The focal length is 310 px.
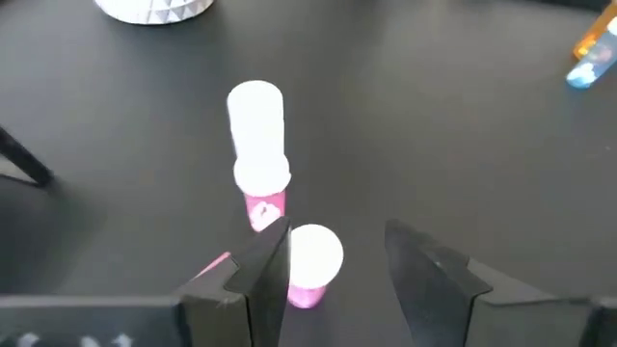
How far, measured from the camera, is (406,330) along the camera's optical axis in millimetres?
175

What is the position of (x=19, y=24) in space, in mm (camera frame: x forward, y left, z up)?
(301, 283, 148)

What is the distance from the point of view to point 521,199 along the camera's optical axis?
9.05 inches

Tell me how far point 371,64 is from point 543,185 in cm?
18.1

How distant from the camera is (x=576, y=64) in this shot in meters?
0.332

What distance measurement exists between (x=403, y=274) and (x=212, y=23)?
329 mm

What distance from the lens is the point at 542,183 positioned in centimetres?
23.9

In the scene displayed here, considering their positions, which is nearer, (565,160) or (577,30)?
(565,160)

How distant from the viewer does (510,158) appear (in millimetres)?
251

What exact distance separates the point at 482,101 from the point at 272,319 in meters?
0.289

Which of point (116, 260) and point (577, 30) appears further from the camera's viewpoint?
point (577, 30)

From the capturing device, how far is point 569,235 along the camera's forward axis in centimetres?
21.6

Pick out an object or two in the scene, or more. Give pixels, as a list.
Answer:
- pink medicine bottle (310,265)

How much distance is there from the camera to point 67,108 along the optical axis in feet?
0.809

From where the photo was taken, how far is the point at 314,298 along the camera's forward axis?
16.0 cm

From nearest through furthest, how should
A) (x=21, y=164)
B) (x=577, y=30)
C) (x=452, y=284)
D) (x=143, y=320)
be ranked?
(x=143, y=320) < (x=452, y=284) < (x=21, y=164) < (x=577, y=30)

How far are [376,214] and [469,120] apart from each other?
13.3 centimetres

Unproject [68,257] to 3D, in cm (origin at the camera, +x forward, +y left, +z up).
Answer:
(18.3, 14.4, -4.8)
